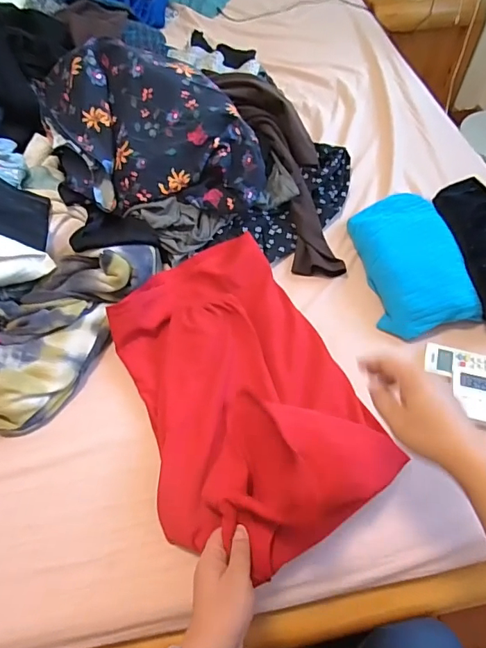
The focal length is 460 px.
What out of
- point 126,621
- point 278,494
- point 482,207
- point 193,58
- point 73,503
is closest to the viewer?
point 278,494

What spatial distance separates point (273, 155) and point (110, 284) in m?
0.400

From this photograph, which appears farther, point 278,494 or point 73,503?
point 73,503

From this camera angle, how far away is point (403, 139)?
1.002m

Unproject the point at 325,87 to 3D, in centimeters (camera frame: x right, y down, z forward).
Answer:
(20.1, -58.0, 112.2)

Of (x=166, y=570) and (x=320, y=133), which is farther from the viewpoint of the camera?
(x=320, y=133)

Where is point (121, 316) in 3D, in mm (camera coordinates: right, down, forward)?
(-187, -11, 705)

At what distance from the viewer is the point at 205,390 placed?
65.7 centimetres

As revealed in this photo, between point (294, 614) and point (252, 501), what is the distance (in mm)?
165

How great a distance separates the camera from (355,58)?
1.161m

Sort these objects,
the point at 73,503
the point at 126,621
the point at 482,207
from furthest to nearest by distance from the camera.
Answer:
1. the point at 482,207
2. the point at 73,503
3. the point at 126,621

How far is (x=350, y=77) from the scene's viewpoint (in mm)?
1128

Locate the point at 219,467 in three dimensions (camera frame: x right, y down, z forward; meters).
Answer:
(-0.029, 0.179, 0.571)

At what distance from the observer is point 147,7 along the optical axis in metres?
1.266

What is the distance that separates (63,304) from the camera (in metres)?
0.725

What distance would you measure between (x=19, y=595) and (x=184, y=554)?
0.659 feet

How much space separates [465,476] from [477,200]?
0.575 meters

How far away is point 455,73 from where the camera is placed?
5.409 ft

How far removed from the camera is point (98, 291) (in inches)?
28.87

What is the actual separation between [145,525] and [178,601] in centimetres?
9.6

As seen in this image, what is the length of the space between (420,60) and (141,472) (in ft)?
5.436

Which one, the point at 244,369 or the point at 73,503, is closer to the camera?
the point at 73,503

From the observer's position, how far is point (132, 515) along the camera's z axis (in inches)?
23.14
